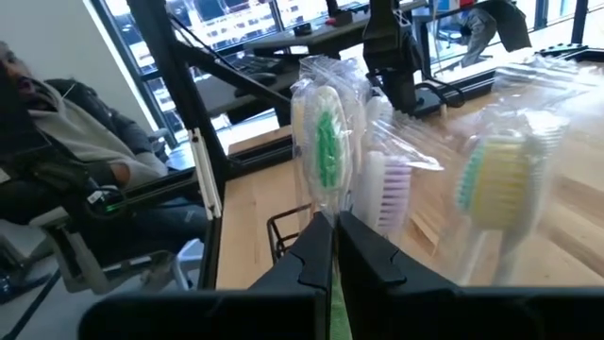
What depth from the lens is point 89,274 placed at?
1.054m

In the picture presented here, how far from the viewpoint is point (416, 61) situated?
0.529 m

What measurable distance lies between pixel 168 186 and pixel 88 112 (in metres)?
0.928

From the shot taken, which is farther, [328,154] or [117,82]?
[117,82]

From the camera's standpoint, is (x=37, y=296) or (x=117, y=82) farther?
(x=117, y=82)

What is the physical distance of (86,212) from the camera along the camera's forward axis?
1.702 ft

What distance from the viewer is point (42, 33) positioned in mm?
2358

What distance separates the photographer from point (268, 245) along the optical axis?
0.366 metres

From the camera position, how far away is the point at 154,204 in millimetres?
538

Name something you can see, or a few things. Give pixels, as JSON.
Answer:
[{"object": "green toothbrush", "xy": [326, 152]}]

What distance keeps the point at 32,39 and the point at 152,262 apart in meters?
2.344

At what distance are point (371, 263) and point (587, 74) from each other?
0.685 metres

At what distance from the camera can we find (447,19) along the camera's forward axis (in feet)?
8.971

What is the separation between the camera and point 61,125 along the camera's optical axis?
1.070 meters

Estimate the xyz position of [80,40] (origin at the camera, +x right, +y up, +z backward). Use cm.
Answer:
(-187.9, 106.5, -248.2)

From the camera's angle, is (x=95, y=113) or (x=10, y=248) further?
(x=10, y=248)

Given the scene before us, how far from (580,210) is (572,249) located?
2.21 inches

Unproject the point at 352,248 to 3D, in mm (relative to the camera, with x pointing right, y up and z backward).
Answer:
(11, -20, -78)
